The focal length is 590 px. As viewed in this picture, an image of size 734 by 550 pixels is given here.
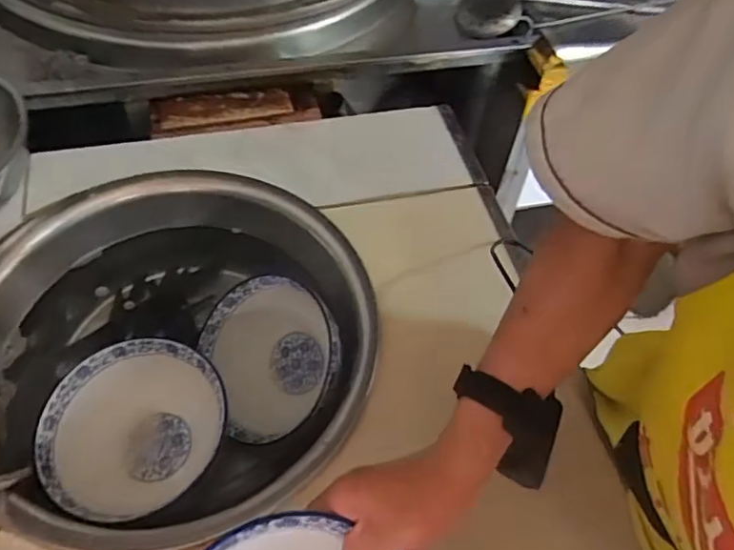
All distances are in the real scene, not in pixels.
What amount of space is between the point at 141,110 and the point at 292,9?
30.7 centimetres

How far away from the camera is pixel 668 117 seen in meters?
0.323

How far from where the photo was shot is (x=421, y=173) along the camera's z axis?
2.916 feet

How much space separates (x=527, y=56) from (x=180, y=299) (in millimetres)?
755

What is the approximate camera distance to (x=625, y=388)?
59.9 cm

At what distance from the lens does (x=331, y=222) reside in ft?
2.493

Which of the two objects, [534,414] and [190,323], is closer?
[534,414]

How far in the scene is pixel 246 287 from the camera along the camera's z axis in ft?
2.444

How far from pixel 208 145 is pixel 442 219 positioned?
34.9 centimetres

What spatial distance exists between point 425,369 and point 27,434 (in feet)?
1.779

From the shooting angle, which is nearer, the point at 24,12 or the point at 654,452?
the point at 654,452

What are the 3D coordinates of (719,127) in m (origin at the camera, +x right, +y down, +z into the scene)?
(0.189, -0.079, 0.320)

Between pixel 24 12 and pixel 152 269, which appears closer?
pixel 152 269

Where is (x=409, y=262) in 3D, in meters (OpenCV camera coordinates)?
(0.055, -0.016, 0.774)

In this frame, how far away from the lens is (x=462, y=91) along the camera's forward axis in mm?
1142

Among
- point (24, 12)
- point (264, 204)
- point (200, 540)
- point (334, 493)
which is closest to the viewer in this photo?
point (334, 493)

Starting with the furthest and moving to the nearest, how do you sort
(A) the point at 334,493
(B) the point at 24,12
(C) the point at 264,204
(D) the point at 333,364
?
(B) the point at 24,12 → (C) the point at 264,204 → (D) the point at 333,364 → (A) the point at 334,493

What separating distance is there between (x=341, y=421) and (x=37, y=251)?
1.509ft

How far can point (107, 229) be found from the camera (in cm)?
79.8

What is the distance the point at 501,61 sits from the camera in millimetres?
1094

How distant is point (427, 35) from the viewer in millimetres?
1208

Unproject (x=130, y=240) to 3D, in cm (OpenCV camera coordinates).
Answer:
(-32.8, -4.7, 82.1)

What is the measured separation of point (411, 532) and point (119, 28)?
0.952 meters
